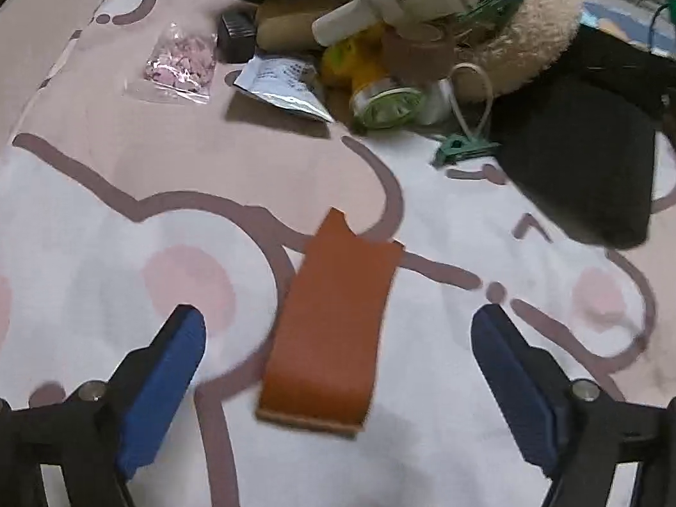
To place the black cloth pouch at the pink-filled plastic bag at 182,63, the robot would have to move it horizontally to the left in the image.
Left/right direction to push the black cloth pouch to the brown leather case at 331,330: left.
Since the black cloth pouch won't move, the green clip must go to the right in the image to meet it.
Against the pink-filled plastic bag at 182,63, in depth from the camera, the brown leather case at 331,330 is closer.
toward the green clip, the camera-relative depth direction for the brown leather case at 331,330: farther
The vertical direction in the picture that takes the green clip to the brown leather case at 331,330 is down.
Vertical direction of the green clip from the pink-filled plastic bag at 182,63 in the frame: down
